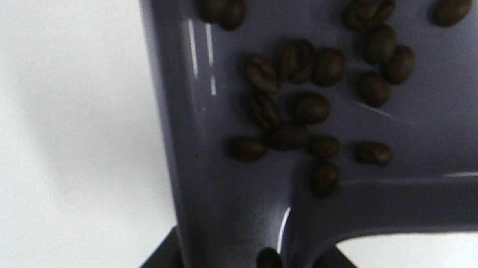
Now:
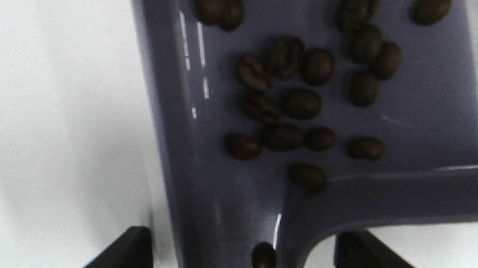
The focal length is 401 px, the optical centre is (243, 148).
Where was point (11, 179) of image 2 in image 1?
[60, 110]
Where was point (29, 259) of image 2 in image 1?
[72, 188]
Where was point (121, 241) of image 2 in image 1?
on the gripper
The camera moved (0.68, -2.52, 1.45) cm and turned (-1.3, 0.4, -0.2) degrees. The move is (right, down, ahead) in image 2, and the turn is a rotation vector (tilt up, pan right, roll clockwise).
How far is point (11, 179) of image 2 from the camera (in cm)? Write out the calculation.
Same point in image 1: (60, 110)
Lens distortion: small
With the camera's turn undone = (60, 110) rotated by (1.3, -0.4, 0.2) degrees = (56, 100)
Parallax in y = 100 - 179 = -79 px
Pixels from centre = 100 - 148 = -48 px
Depth = (focal length * move down - pixels from centre * move ahead) / parallax = (401 * (-2.52) - (-48) * 1.45) / (-79) = (-1010.52 - (-69.6)) / (-79) = -940.92 / (-79) = 11.9 cm
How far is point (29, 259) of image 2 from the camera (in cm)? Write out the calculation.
Same point in image 1: (72, 188)
Lens distortion: small
With the camera's turn undone = (72, 188) rotated by (1.3, -0.4, 0.2) degrees = (69, 178)
Parallax in y = 178 - 259 = -81 px
Pixels from centre = 178 - 148 = 30 px
Depth = (focal length * move down - pixels from centre * move ahead) / parallax = (401 * (-2.52) - 30 * 1.45) / (-81) = (-1010.52 - 43.5) / (-81) = -1054.02 / (-81) = 13.0 cm
